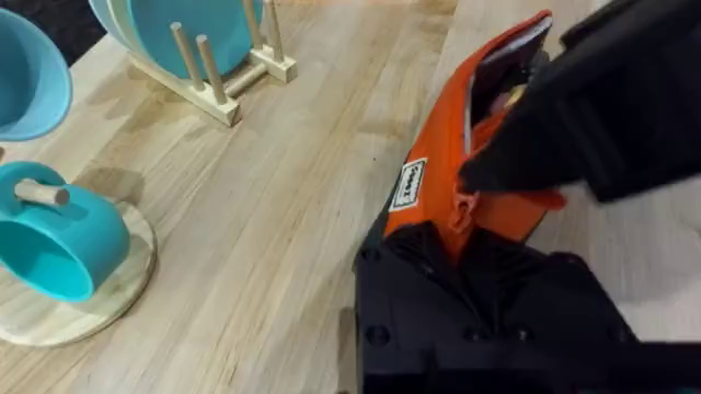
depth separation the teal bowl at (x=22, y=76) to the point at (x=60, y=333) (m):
0.033
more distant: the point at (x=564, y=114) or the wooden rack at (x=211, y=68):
wooden rack at (x=211, y=68)
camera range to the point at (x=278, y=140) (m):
0.319
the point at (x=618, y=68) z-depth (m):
0.086
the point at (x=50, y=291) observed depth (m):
0.206
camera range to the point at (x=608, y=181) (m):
0.096
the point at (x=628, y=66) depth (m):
0.085
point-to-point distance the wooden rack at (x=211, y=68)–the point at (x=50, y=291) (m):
0.175
